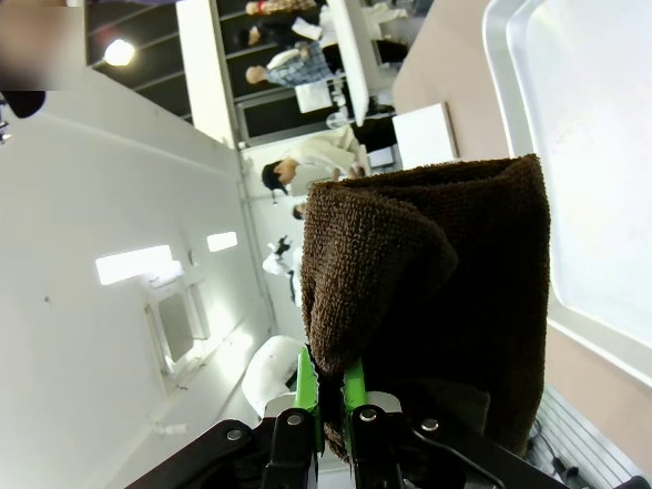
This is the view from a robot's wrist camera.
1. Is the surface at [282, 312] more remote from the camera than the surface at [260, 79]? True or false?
True
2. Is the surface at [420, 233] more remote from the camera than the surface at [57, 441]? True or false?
False
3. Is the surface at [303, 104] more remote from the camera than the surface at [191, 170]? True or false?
True
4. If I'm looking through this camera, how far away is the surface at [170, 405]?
About 2.71 m
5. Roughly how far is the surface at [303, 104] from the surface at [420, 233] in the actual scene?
About 5.57 m
